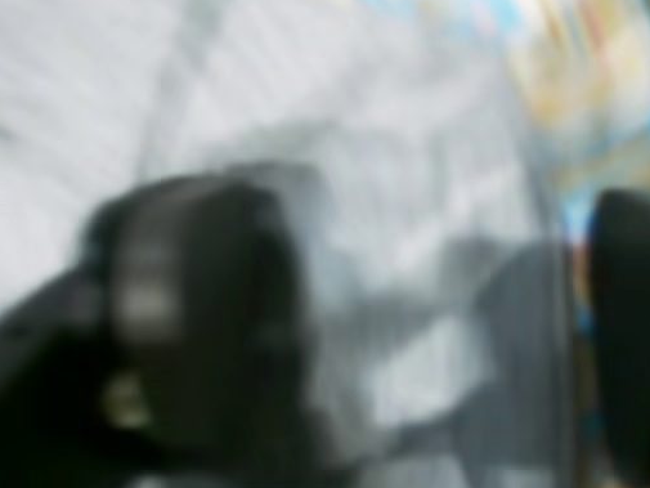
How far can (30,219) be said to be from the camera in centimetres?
12.8

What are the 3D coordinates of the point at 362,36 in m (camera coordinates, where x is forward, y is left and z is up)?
(0.124, -0.007, 0.036)

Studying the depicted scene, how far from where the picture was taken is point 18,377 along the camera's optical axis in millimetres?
72

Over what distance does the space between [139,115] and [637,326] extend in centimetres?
8.8

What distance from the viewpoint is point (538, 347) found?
111mm

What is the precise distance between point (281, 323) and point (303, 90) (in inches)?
1.61

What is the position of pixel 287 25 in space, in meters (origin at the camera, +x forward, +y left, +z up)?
(0.124, 0.006, 0.037)

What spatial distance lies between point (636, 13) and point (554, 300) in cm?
5.5

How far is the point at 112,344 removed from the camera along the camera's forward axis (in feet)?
0.27

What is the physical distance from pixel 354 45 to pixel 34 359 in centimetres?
7.5

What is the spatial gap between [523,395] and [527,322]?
1.2 centimetres

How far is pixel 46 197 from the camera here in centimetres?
12.8

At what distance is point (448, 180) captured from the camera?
11.5 cm

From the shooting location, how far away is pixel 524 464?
0.11 meters

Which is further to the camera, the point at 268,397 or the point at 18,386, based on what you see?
the point at 268,397

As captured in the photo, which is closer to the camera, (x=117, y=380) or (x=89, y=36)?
(x=117, y=380)

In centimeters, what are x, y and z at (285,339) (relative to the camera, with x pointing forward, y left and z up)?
(11.3, 0.6, -1.5)

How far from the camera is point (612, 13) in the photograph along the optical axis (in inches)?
4.80

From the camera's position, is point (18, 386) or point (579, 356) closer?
point (18, 386)

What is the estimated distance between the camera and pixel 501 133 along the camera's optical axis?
0.400 ft
